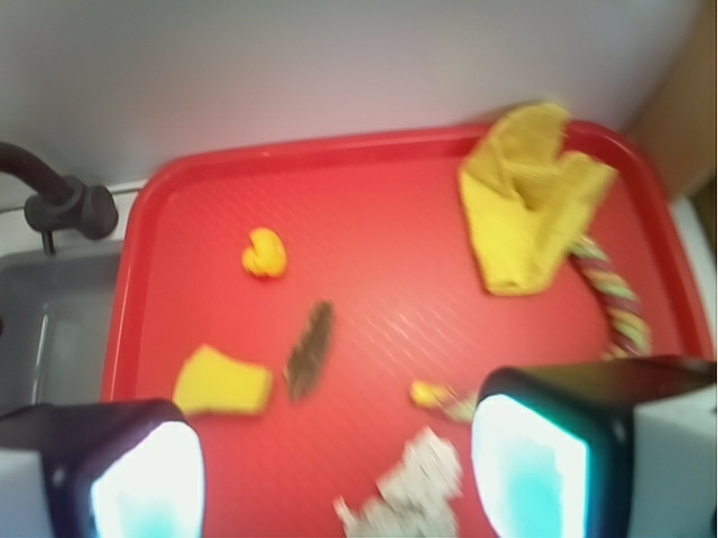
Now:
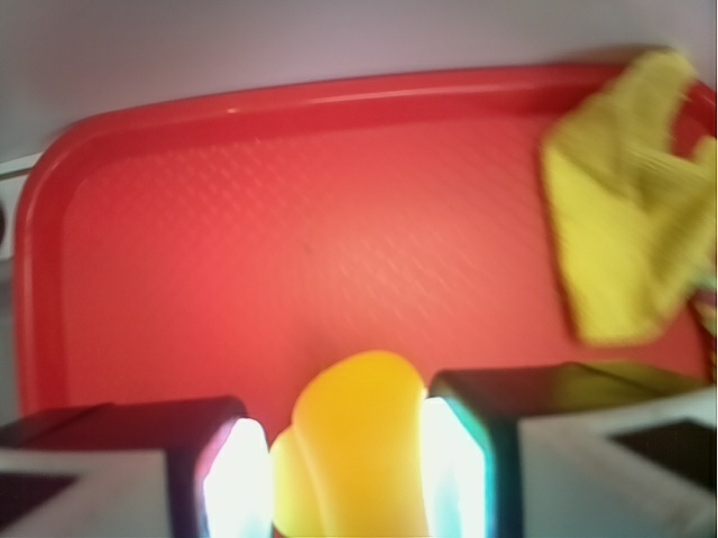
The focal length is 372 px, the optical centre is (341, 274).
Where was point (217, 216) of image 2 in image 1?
[253, 216]
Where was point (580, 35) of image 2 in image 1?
[473, 103]
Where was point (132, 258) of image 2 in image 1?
[196, 241]
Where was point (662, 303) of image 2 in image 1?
[543, 262]
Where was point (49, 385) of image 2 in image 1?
[129, 317]
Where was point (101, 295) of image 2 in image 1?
[173, 263]
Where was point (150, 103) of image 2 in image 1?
[219, 149]
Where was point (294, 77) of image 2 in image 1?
[305, 135]
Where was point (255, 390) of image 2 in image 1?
[267, 323]
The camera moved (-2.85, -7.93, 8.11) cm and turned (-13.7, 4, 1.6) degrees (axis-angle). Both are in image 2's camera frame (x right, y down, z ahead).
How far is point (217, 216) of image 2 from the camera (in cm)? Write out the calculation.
Match in image 1: (253, 216)
Lens distortion: small
With the camera's turn undone = (253, 216) rotated by (13.7, -4, -1.6) degrees = (215, 120)
Shift in y = 120 - 216 = -96 px
Pixels from centre = 120 - 274 = -154 px
Depth = (focal length × move down - pixels from centre × move ahead) / shift = (372 × (-7.93) - (-154) × 8.11) / (-96) = (-2949.96 - (-1248.94)) / (-96) = -1701.02 / (-96) = 17.7 cm
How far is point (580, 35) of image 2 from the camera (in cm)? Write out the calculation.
Match in image 1: (473, 103)
Lens distortion: too large to triangulate
Estimated depth ≈ 14.3 cm
